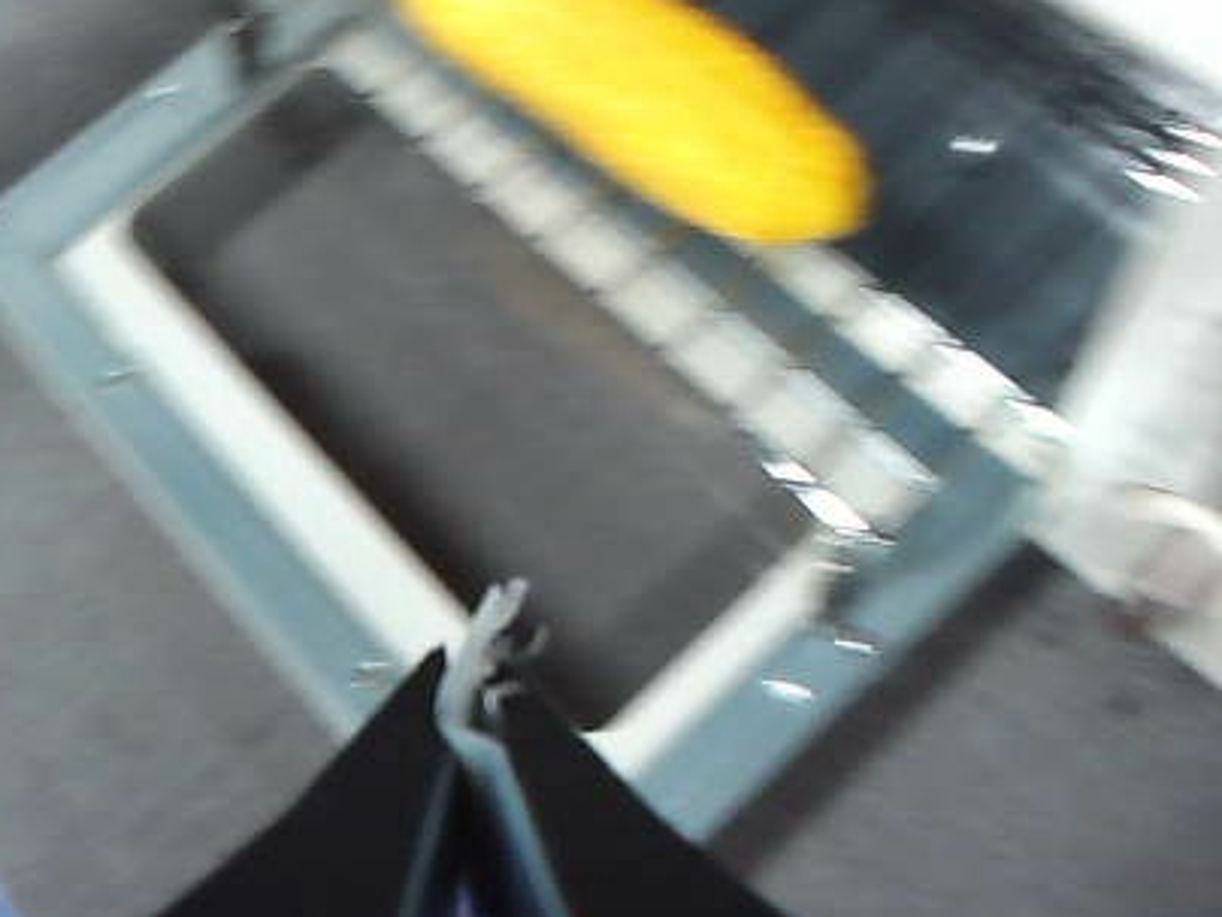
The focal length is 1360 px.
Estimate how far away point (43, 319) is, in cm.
42.7
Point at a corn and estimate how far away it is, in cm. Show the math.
Location: (633, 74)
Opposite edges: (583, 152), (684, 1)
Span in the image = √((684 − 583)² + (152 − 1)²) = 182 px
Real span ≈ 4.3 cm
Depth = focal length × real span ÷ span in the image = 1360 × 4.3 ÷ 182 = 32.1 cm
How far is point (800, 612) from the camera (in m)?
0.374
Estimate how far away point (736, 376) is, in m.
0.402
